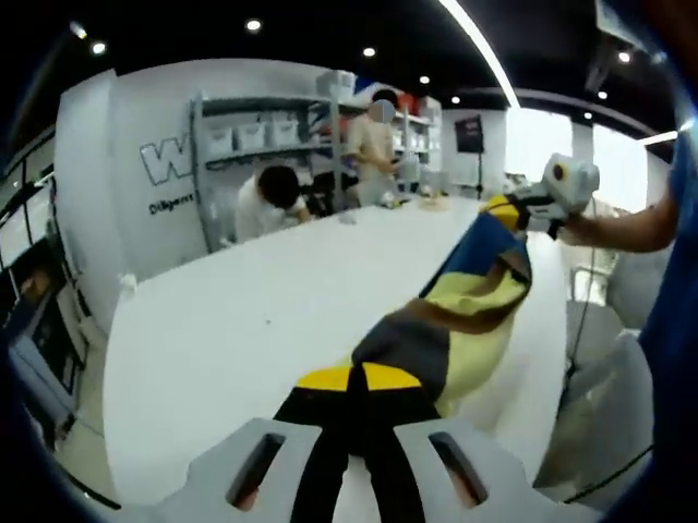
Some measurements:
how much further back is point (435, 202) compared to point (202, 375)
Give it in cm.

approximately 122.1 centimeters

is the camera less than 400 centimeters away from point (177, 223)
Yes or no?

yes

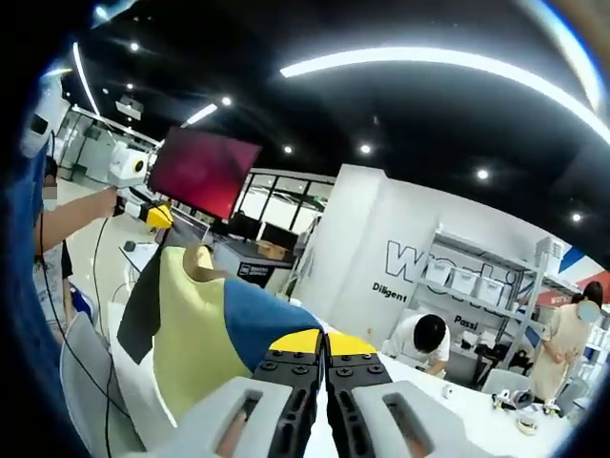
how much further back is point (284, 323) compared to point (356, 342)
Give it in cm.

approximately 3.5 centimeters

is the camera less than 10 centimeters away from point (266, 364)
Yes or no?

yes

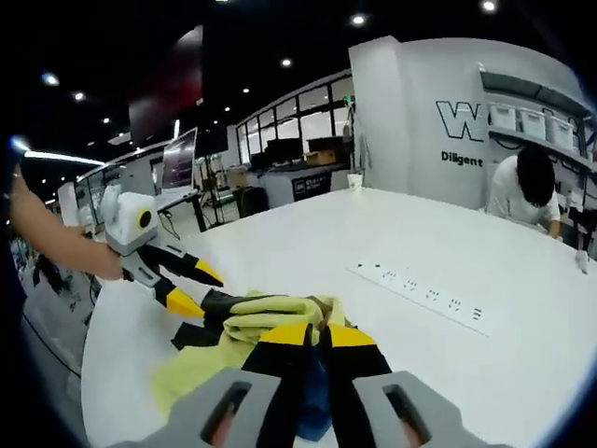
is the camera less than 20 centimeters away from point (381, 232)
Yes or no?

no

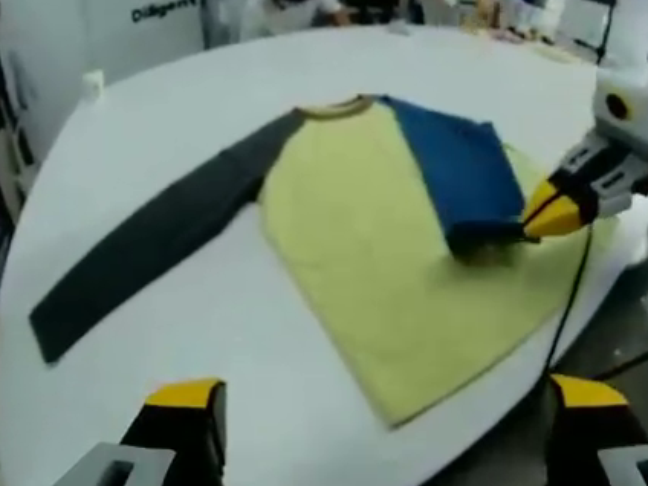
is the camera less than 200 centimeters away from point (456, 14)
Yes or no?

yes

